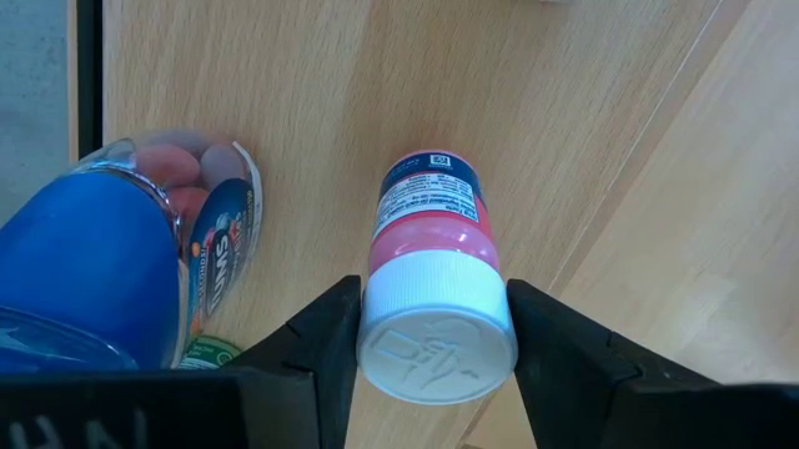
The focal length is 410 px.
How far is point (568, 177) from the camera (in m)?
0.162
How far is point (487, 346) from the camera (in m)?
0.088
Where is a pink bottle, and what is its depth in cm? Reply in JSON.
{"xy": [433, 299], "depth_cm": 8.5}
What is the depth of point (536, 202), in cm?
16.6
